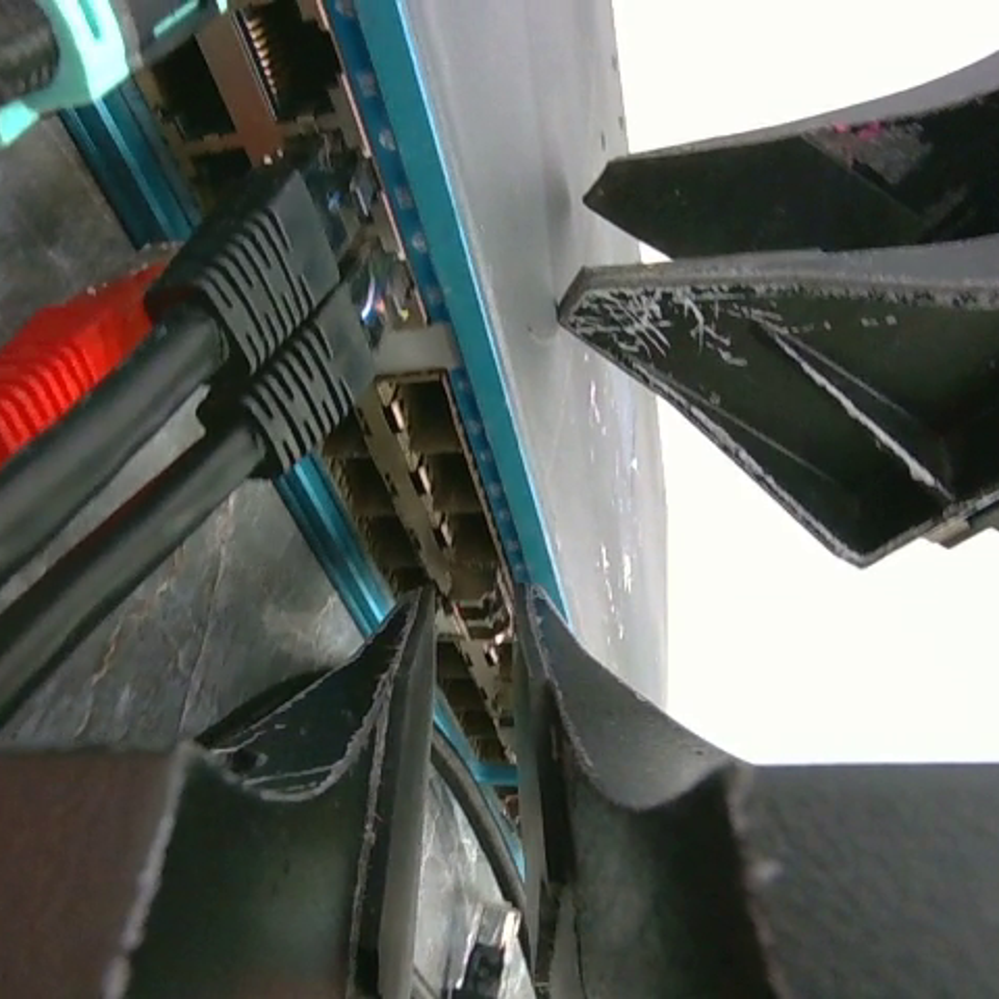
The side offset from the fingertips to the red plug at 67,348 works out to 3.8 centimetres left.
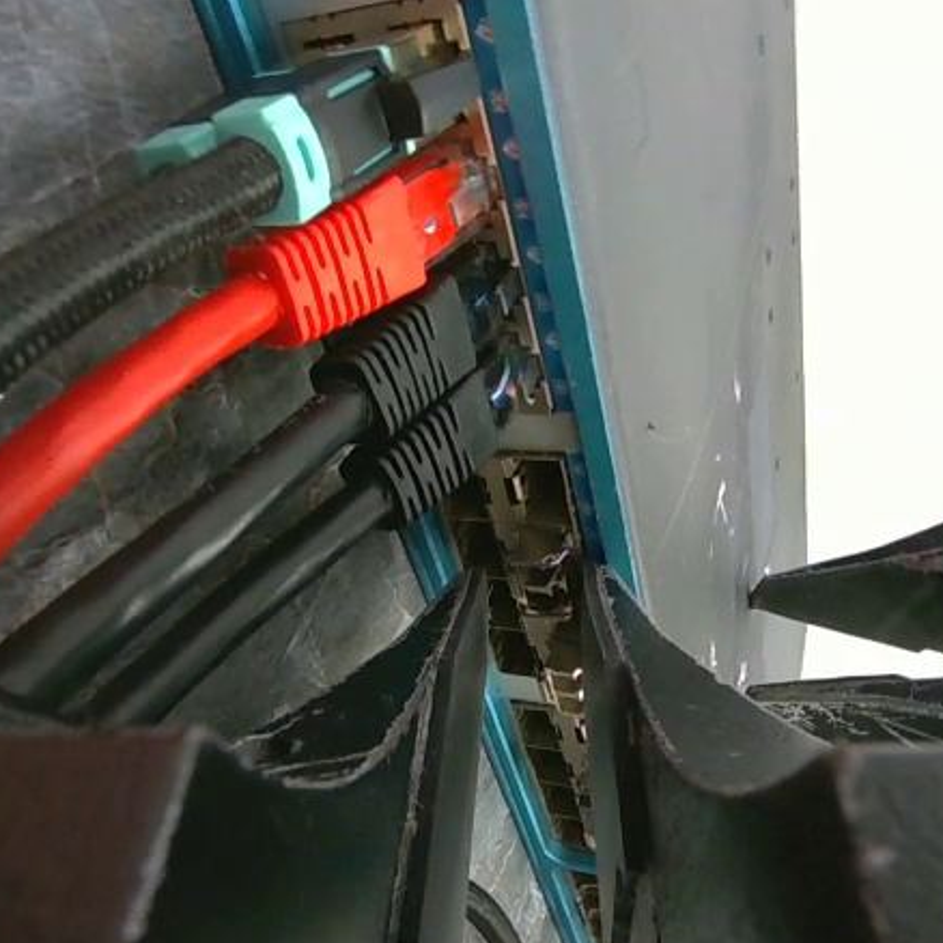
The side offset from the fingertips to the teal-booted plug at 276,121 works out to 2.3 centimetres left.
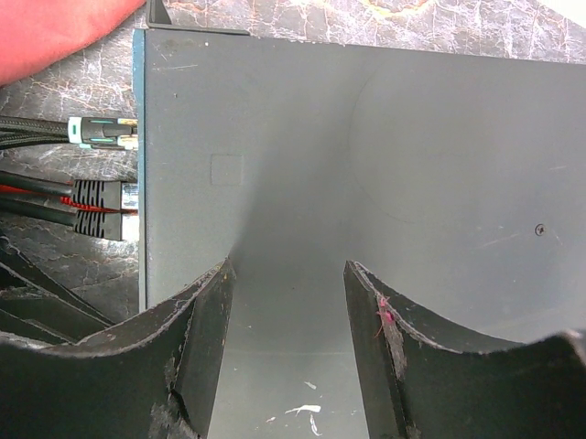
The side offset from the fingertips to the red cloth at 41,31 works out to 11.5 centimetres left.
